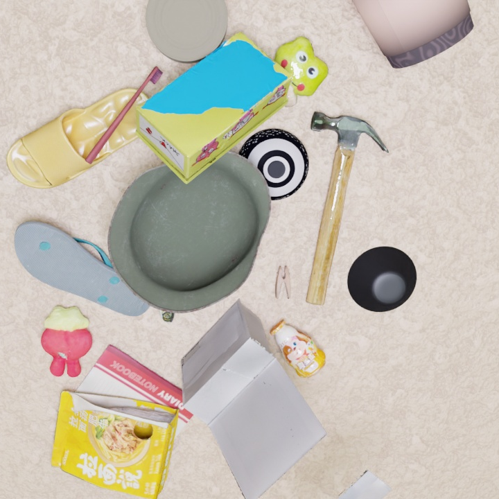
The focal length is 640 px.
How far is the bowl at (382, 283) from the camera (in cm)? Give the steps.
Opposite edges: (347, 279), (416, 279)
Actual size ≈ 12.1 cm
Size in pixels = 416 - 347 = 69 px
Distance = focal length · actual size / size in pixels = 640 · 12.1 / 69 = 112.2 cm
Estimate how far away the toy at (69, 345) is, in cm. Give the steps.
Opposite edges: (72, 306), (71, 377)
Actual size ≈ 12.8 cm
Size in pixels = √((72 - 71)² + (377 - 306)²) = 71 px
Distance = focal length · actual size / size in pixels = 640 · 12.8 / 71 = 115.4 cm
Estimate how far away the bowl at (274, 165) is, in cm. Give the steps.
Opposite edges: (256, 132), (297, 190)
Actual size ≈ 11.7 cm
Size in pixels = √((297 - 256)² + (190 - 132)²) = 71 px
Distance = focal length · actual size / size in pixels = 640 · 11.7 / 71 = 105.5 cm
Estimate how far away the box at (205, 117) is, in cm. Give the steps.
Opposite edges: (154, 153), (273, 61)
Actual size ≈ 22.6 cm
Size in pixels = √((273 - 154)² + (153 - 61)²) = 150 px
Distance = focal length · actual size / size in pixels = 640 · 22.6 / 150 = 96.4 cm
